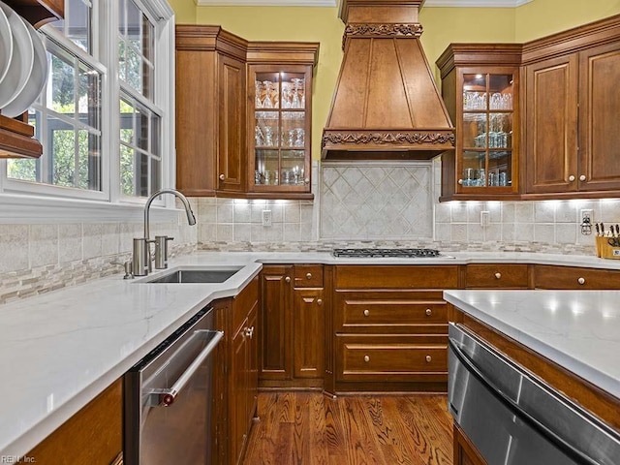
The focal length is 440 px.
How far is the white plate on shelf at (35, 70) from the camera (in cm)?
109.5
